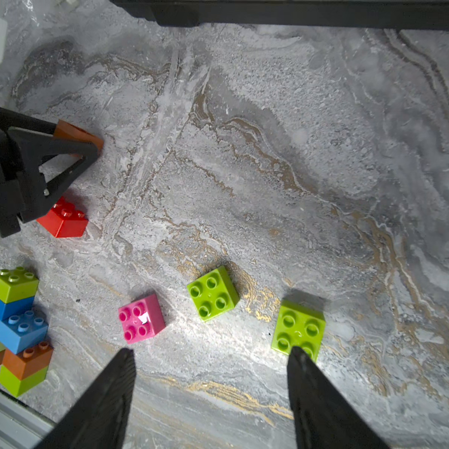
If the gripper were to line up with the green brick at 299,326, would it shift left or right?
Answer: Right.
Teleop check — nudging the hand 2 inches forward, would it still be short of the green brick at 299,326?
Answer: Yes.
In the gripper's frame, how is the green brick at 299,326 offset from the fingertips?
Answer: 2.4 inches to the right, 2.2 inches down, 2.6 inches forward.
